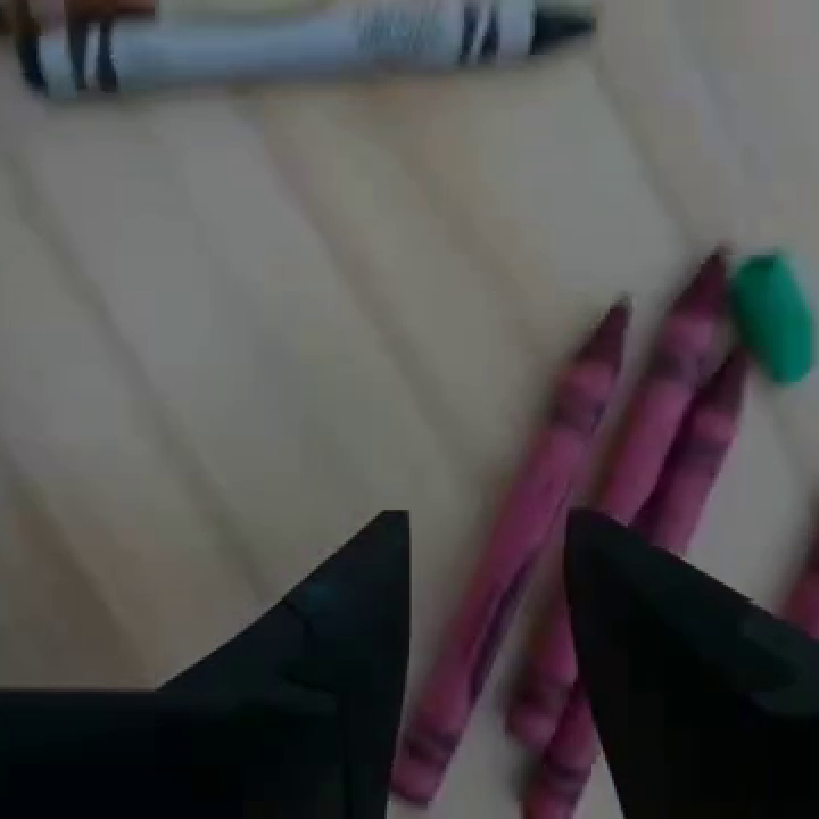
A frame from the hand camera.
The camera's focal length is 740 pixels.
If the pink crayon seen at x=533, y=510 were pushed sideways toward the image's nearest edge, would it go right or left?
right
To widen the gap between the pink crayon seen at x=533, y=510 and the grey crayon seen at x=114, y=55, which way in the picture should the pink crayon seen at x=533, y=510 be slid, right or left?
right
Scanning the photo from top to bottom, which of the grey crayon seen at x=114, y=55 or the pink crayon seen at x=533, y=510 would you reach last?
the pink crayon
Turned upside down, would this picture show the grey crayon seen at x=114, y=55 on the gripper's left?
no
